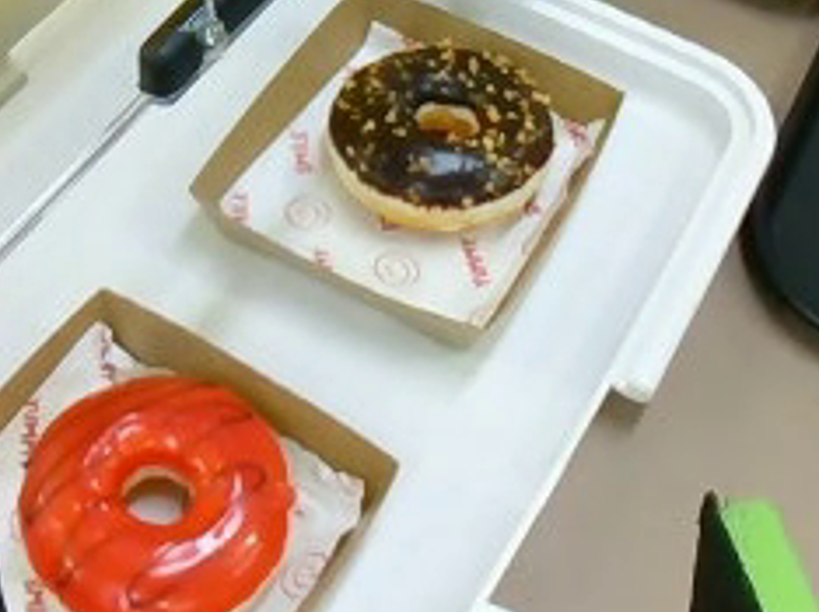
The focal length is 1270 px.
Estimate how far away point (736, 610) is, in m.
0.12
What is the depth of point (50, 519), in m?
0.40
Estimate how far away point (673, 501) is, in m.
0.44
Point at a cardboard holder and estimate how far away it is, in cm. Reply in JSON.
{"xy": [582, 96], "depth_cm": 53.9}
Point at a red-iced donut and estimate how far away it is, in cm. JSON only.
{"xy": [138, 575], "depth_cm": 38.4}
